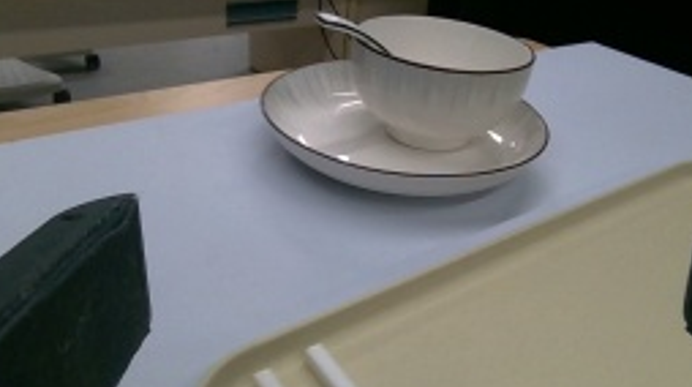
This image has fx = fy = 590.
| the saucer or the bowl farther away | The saucer. |
| width across the bowl | 10 centimetres. |
